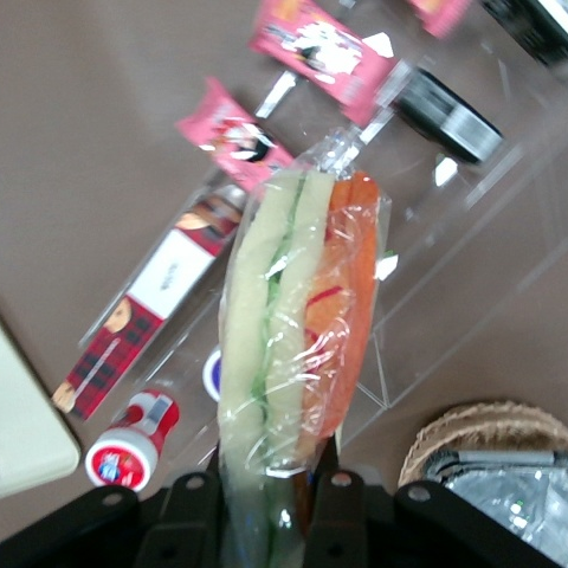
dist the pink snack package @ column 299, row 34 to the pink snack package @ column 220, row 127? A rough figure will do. Best guess: 10 cm.
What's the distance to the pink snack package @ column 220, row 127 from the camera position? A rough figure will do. It's about 38 cm away.
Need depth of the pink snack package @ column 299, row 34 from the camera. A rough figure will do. Looks like 36 cm.
